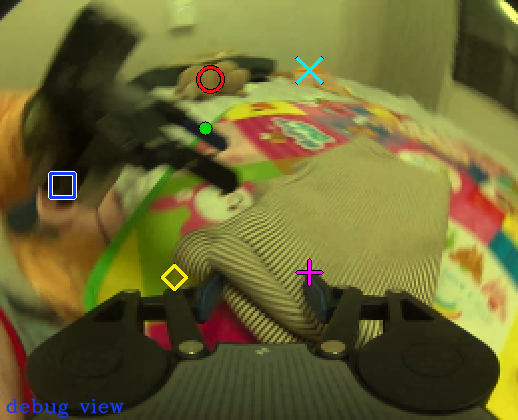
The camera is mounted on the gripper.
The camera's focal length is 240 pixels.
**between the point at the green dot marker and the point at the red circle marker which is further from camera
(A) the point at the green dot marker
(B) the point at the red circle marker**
(B)

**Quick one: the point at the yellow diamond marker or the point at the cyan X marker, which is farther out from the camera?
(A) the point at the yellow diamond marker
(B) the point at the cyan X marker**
(B)

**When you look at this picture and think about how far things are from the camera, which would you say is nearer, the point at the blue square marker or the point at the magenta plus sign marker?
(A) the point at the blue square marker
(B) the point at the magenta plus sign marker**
(B)

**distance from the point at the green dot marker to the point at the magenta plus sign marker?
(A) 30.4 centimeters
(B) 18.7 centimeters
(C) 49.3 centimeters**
(B)

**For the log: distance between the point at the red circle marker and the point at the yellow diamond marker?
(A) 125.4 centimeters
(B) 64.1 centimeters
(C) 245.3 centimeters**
(B)

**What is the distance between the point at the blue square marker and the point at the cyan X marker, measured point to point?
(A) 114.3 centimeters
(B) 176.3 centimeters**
(A)

